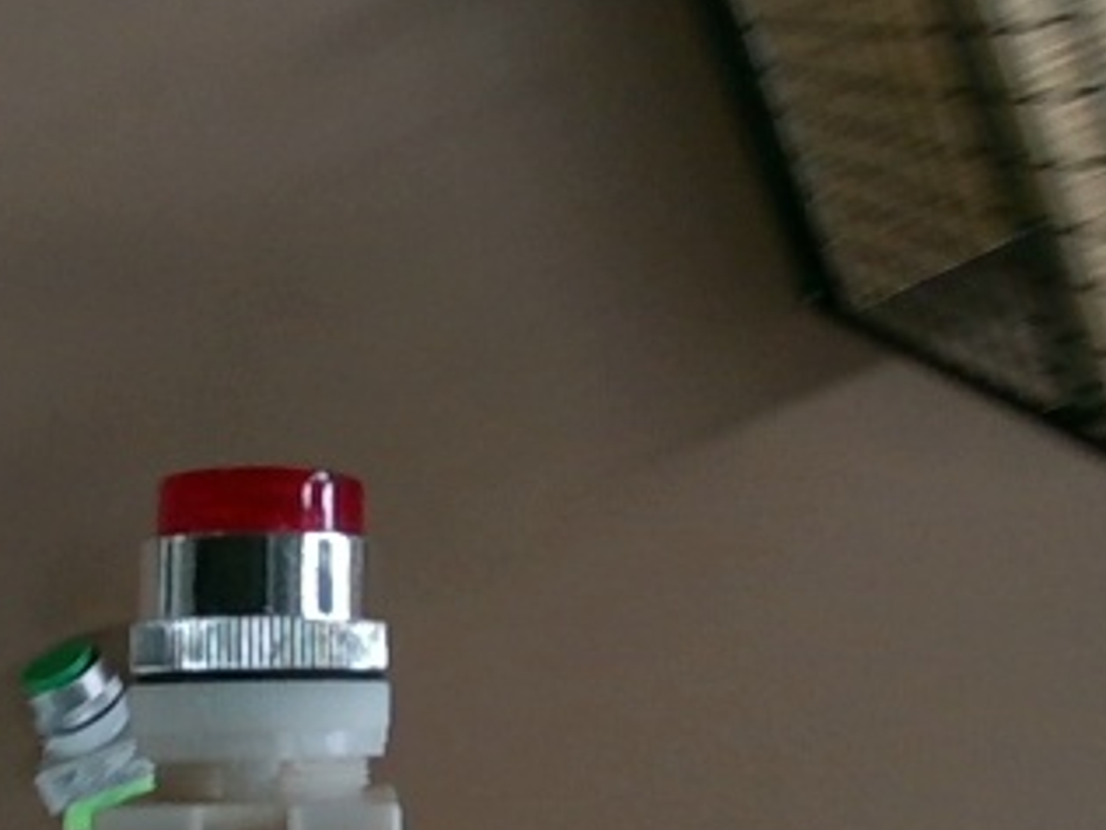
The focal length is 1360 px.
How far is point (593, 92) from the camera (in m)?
0.402
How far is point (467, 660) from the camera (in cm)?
45.4
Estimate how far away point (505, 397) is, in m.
0.428
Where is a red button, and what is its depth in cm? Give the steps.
Location: (215, 499)
Endpoints: (159, 500), (362, 500)
Apparent size = 362 − 159 = 203 px
Physical size ≈ 2.4 cm
Distance = focal length × physical size / apparent size = 1360 × 2.4 / 203 = 16.1 cm
